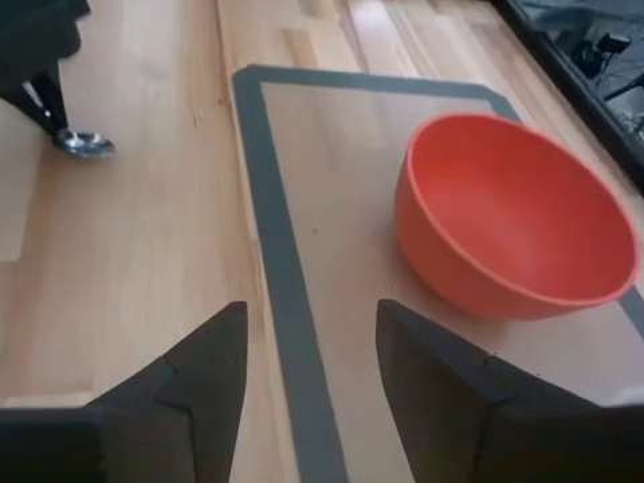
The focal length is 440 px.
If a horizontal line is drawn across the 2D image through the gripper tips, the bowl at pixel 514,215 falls above it.
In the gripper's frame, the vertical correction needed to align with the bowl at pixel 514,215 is 0.037 m down.
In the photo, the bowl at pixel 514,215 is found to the right of the gripper.
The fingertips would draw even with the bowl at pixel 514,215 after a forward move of 0.217 m.
